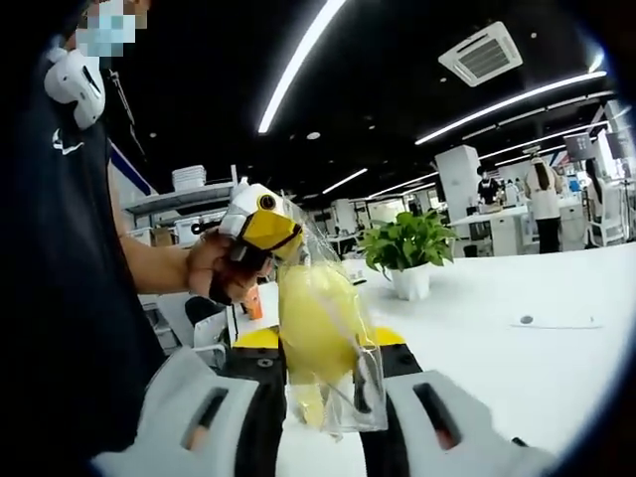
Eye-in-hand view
| sensor-to-yellow block at (313, 323) distance | 0.3 feet |
| viewer distance to the spot at pixel (486, 245) | 9.3 feet |
| the spot at pixel (204, 193) z-depth | 6.6 feet |
| camera-to-spot at pixel (479, 249) distance | 9.8 feet |
| point-to-point distance the spot at pixel (204, 193)–the yellow block at (313, 323) | 7.7 feet |
